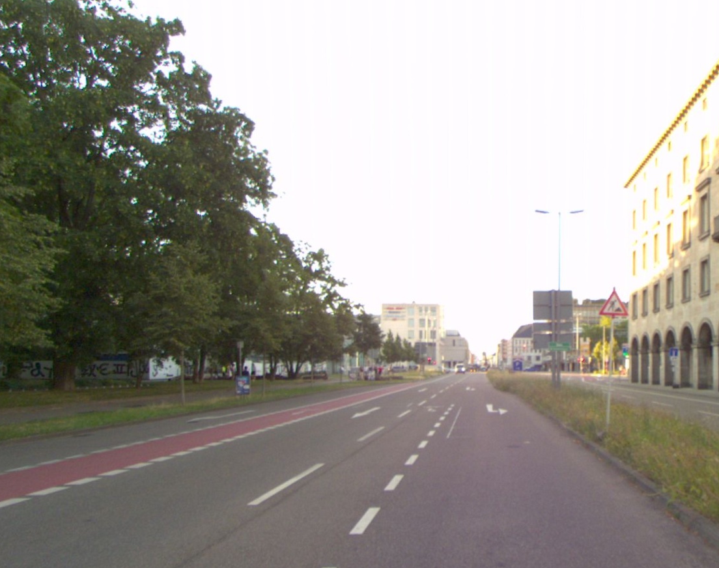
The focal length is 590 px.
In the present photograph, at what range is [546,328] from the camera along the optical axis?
2789 centimetres

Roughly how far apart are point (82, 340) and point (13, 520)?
76.8 ft

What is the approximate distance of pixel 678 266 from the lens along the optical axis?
41578 millimetres

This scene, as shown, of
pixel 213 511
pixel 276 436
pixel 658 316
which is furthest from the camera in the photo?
pixel 658 316

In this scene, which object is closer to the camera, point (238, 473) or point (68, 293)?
point (238, 473)

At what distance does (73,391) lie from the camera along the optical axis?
3054 centimetres

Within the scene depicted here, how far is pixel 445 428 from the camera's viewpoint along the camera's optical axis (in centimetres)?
1533

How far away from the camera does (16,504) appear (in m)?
8.51

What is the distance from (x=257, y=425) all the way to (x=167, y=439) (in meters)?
3.24

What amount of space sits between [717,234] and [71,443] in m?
33.8

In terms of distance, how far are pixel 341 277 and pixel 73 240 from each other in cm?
4130

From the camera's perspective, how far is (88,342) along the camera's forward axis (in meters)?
30.2

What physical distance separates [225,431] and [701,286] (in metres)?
33.0

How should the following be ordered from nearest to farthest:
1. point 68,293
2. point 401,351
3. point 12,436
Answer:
point 12,436
point 68,293
point 401,351

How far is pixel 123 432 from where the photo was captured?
18.1 meters

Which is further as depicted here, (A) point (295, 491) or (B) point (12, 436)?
(B) point (12, 436)

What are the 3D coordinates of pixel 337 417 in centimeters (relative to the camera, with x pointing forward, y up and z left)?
(2017, -456, 65)

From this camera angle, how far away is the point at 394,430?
605 inches

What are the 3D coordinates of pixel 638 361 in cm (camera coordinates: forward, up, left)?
(5380, -739, -2739)

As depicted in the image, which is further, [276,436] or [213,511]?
[276,436]

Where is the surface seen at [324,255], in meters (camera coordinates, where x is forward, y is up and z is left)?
(63.74, 2.58, 3.05)

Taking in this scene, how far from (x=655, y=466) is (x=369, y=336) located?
55.6 m

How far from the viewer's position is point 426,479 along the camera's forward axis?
851cm
